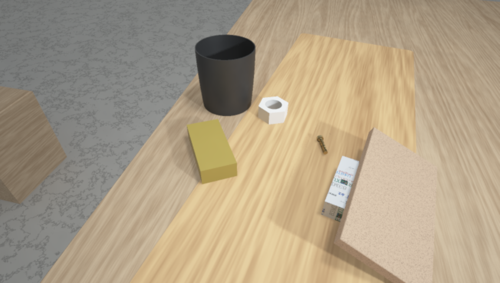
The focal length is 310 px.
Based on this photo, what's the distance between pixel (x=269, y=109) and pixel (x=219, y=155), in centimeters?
11.5 centimetres
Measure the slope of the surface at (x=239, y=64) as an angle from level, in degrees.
90°
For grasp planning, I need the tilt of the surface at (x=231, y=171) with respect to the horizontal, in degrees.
90°
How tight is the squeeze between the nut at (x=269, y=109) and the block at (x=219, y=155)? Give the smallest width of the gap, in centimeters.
6.4 centimetres
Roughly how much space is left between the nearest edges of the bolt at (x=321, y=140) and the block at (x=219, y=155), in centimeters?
11.4 centimetres
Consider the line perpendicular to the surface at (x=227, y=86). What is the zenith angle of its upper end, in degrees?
88°
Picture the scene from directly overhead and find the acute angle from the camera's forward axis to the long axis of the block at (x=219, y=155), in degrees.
20°
